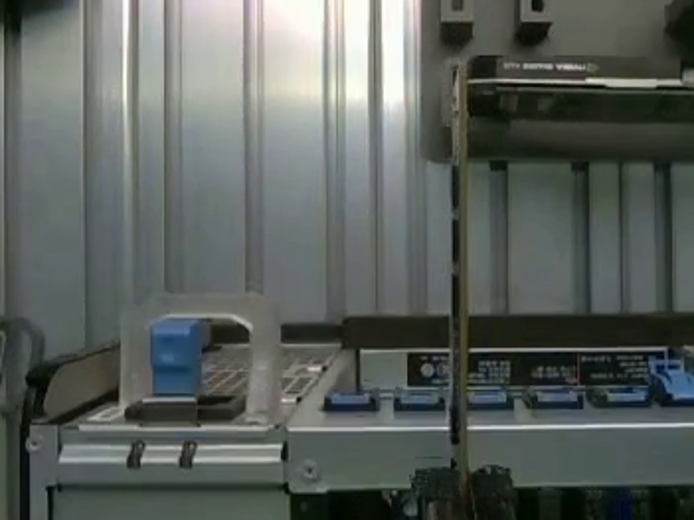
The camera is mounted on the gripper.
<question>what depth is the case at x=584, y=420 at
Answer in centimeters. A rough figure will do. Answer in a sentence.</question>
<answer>The range from the camera to the case at x=584, y=420 is 21 cm.</answer>
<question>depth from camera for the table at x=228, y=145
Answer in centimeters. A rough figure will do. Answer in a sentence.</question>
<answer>The table at x=228, y=145 is at a depth of 38 cm.</answer>
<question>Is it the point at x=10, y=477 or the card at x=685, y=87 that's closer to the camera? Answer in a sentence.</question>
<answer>In the depth comparison of the point at x=10, y=477 and the card at x=685, y=87, the closer one is the card at x=685, y=87.</answer>
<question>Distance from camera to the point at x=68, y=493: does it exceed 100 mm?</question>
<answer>Yes</answer>
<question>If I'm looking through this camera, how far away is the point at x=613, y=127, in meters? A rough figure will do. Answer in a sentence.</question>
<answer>From the viewpoint of this photo, the point at x=613, y=127 is 0.36 m away.</answer>
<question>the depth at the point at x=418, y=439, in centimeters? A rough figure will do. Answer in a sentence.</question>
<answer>The camera is separated from the point at x=418, y=439 by 21 cm.</answer>
